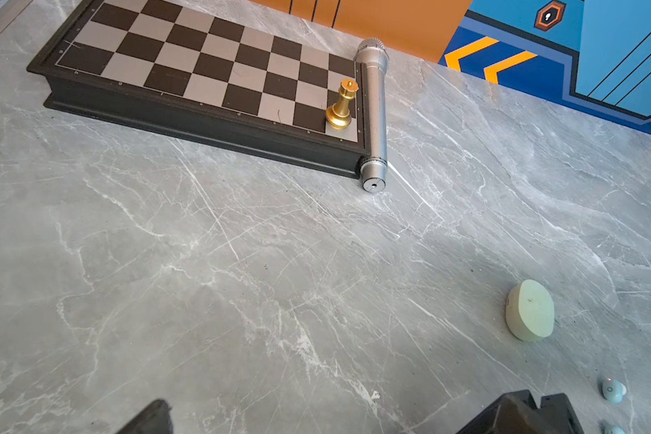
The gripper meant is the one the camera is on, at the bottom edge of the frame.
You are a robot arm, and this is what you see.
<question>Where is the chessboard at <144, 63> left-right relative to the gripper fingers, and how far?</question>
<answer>left: 18.3 centimeters</answer>
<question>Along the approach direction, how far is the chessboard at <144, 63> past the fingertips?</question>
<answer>approximately 30.0 centimeters</answer>
